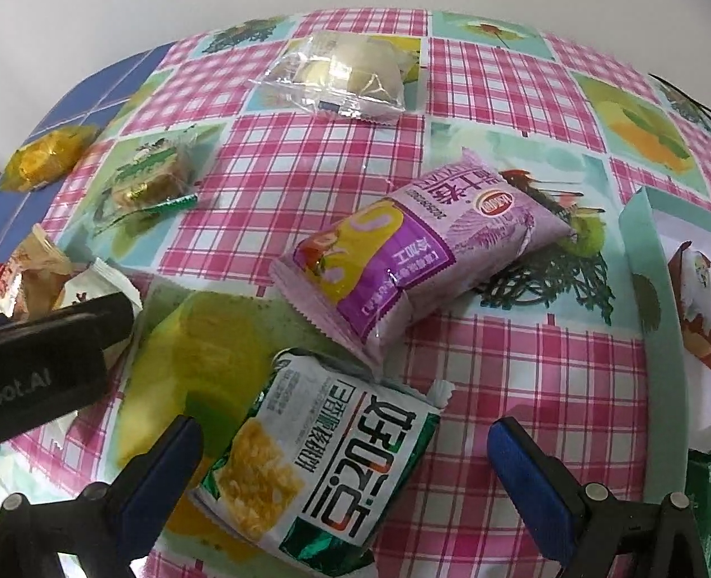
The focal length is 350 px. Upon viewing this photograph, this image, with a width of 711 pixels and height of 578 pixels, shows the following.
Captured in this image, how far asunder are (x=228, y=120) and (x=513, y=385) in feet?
0.76

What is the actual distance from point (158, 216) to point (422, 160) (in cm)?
15.2

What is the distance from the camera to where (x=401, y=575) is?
89 mm

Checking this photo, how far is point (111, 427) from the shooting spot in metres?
0.12

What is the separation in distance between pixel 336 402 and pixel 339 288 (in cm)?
3.5

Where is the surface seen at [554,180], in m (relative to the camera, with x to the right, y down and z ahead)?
(0.111, -0.062, 0.162)

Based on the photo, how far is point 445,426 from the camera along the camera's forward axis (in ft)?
0.37

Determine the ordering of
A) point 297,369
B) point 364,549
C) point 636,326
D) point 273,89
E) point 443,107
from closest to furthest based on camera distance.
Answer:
1. point 364,549
2. point 297,369
3. point 636,326
4. point 273,89
5. point 443,107

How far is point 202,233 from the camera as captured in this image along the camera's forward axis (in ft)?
0.54

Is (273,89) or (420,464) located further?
(273,89)

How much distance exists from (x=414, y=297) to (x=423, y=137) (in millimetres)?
119

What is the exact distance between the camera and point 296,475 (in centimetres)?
8.6

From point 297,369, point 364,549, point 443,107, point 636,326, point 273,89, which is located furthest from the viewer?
point 443,107

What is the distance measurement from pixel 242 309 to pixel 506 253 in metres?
0.11

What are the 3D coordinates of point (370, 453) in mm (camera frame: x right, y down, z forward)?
(5, 46, 89)

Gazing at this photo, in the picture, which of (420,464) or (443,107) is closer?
(420,464)

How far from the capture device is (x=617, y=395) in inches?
4.33

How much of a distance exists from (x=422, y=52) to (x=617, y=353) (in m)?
0.25

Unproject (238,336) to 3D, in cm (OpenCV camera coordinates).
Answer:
(-4.9, 1.9, 13.6)

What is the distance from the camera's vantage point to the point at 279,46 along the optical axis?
253 millimetres

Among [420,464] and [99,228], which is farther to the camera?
[99,228]

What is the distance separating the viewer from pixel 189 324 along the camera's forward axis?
14.0 cm

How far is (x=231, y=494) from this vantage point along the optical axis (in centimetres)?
8.6
